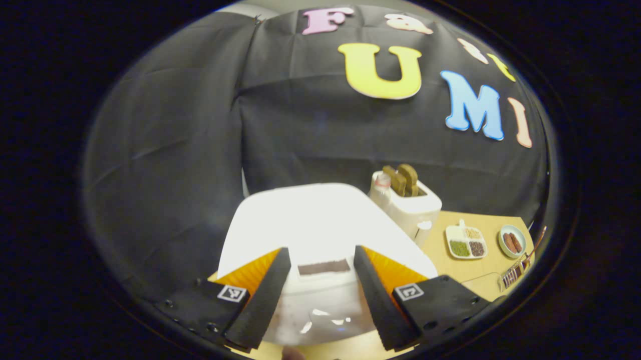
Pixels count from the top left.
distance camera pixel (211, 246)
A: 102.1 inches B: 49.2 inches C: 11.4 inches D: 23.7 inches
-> D: 23.7 inches
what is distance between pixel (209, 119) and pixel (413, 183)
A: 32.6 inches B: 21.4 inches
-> A: 32.6 inches
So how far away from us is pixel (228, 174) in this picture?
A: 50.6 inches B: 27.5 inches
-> B: 27.5 inches
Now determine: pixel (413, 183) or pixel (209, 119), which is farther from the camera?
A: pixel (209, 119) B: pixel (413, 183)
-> A: pixel (209, 119)
